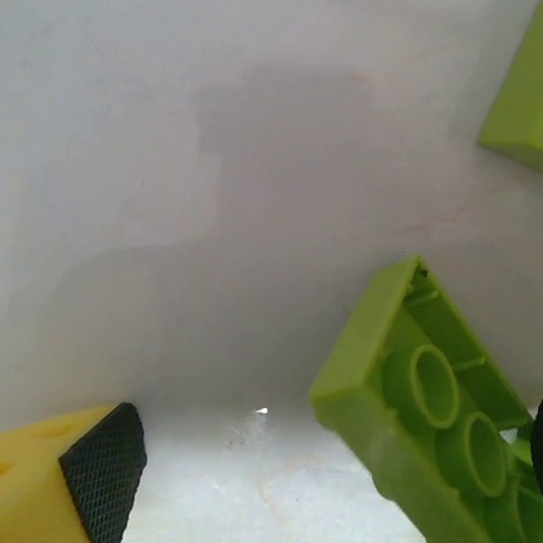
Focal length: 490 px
What is the full left/right, up/down, forward/back move of the jaws toward the green lego at (408, 387)? Tell me briefly.
Should be 1.0 cm right, 2.4 cm up and 1.6 cm back.
